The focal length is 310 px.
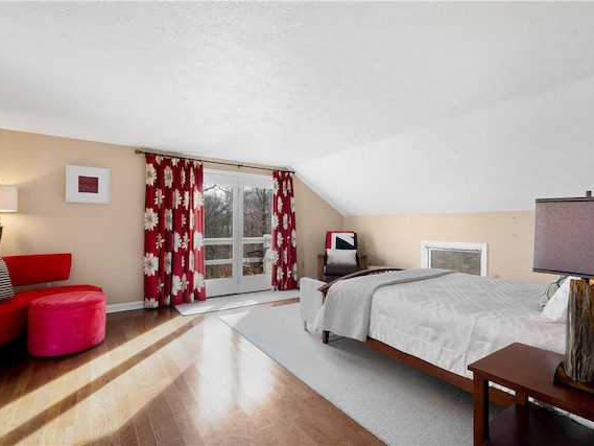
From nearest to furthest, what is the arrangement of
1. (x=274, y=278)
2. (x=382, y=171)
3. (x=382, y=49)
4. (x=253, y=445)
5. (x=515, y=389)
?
1. (x=515, y=389)
2. (x=253, y=445)
3. (x=382, y=49)
4. (x=382, y=171)
5. (x=274, y=278)

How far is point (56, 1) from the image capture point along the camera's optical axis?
5.01 ft

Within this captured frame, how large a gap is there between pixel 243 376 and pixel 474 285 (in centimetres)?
202

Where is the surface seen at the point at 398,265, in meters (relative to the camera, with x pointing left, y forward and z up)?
(-1.72, 5.31, -0.73)

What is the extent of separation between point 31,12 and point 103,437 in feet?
7.44

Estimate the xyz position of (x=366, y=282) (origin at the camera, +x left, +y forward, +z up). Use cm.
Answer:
(-61, 271, -52)

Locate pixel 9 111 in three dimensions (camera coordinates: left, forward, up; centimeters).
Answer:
(270, 291, 105)

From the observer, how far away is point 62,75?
7.42 ft

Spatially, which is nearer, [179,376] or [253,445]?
[253,445]

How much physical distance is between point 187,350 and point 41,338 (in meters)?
1.20

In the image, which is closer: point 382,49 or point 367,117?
point 382,49

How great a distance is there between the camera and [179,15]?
64.0 inches

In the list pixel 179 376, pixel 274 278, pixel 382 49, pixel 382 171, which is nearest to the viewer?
pixel 382 49

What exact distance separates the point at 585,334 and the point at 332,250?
4.12 meters

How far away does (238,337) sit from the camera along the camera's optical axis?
3.14 metres

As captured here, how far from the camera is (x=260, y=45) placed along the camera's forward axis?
1885 millimetres

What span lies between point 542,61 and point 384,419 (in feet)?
8.12

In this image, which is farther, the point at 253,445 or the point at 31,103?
the point at 31,103

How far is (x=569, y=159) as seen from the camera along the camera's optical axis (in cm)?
292

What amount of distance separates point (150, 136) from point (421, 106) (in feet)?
9.84

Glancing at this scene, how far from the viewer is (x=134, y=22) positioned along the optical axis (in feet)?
5.52

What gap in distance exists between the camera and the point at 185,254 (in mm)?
4469

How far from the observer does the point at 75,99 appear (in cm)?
268
